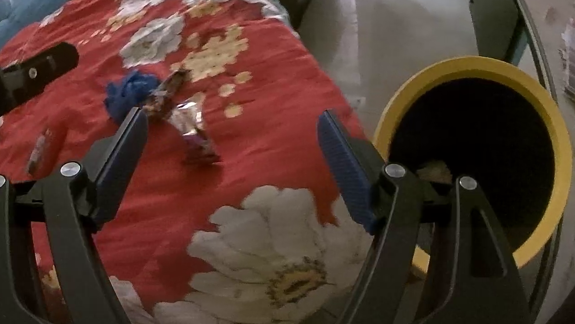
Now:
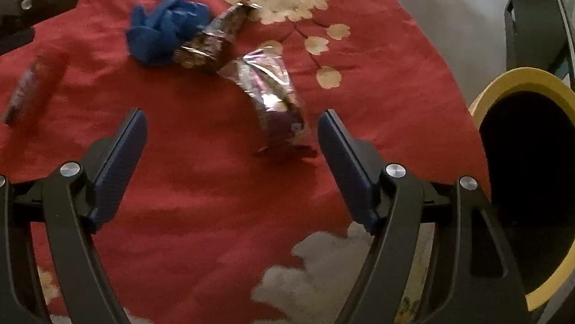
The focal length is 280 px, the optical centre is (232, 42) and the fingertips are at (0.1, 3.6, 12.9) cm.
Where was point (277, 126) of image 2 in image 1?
[193, 145]
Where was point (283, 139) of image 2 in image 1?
[198, 152]
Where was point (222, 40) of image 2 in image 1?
[164, 97]
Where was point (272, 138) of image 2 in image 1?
[189, 152]
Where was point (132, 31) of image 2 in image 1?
[108, 100]
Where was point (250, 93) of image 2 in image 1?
[178, 128]
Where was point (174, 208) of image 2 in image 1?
[138, 206]
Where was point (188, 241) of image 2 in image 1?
[146, 224]
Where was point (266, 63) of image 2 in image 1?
[189, 107]
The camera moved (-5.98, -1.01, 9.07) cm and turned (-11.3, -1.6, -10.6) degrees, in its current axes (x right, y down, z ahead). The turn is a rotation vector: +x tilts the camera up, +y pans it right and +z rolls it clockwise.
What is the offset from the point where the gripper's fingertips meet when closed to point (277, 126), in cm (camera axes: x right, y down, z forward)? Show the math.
Match in image 1: (193, 145)
Lens distortion: too large to triangulate
Estimated depth ~ 13.2 cm
Right of the camera ~ 2.2 cm
Down from the camera ~ 4.1 cm
Offset = (right, down, depth) - fingertips = (2.2, 4.1, 13.2) - (0.1, 3.6, 12.9) = (2.1, 0.5, 0.3) cm
Is that point where the fingertips would close? maybe
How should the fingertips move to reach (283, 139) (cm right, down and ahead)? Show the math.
Match in image 1: (198, 152)
Lens distortion: too large to triangulate
Estimated depth ~ 13.1 cm
Right of the camera ~ 2.5 cm
Down from the camera ~ 4.8 cm
Offset = (right, down, depth) - fingertips = (2.5, 4.8, 13.1) - (0.1, 3.6, 12.9) = (2.4, 1.2, 0.2) cm
Is that point where the fingertips would close? maybe
